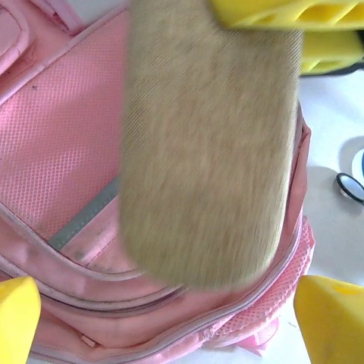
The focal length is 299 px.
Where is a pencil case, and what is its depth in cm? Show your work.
Location: (207, 152)
Edges: (121, 138), (293, 150)
Size in pixels = √((293 − 121)² + (150 − 138)²) = 172 px
True size ≈ 5.2 cm
Distance from the camera = focal length × true size / size in pixels = 299 × 5.2 / 172 = 9.0 cm
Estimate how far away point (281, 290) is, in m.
0.227
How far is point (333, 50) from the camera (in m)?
0.113
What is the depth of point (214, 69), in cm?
8.7
